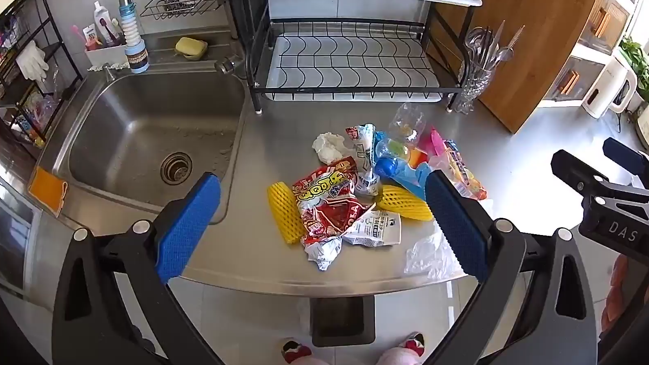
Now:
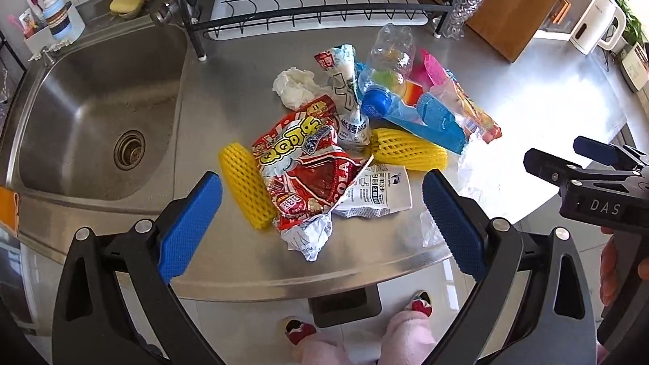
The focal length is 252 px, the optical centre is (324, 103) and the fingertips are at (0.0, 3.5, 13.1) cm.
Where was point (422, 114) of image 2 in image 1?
[418, 178]
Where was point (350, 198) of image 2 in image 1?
[357, 231]
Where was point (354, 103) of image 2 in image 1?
[369, 165]
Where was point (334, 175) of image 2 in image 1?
[347, 213]
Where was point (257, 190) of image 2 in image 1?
[293, 216]
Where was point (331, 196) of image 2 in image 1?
[343, 226]
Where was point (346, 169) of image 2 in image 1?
[356, 210]
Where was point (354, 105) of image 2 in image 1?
[369, 167]
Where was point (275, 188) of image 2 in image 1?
[307, 216]
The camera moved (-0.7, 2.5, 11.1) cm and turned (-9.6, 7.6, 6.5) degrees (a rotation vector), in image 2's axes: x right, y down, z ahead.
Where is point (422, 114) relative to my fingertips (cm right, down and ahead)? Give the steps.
Same point in image 1: (418, 178)
Lens distortion: too large to triangulate
Estimated depth ≈ 26.3 cm
Right of the camera ≈ 10.7 cm
Down from the camera ≈ 1.2 cm
Offset = (right, down, depth) − fingertips = (10.7, 1.2, 26.3) − (0.0, 3.5, 13.1) = (10.7, -2.3, 13.2) cm
Between the fingers? no
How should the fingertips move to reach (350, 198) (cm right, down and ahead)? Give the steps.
Same point in image 1: (357, 231)
Lens distortion: too large to triangulate
Estimated depth ≈ 23.6 cm
Right of the camera ≈ 2.6 cm
Down from the camera ≈ 9.4 cm
Offset = (right, down, depth) − fingertips = (2.6, 9.4, 23.6) − (0.0, 3.5, 13.1) = (2.6, 5.9, 10.5) cm
Between the fingers? no
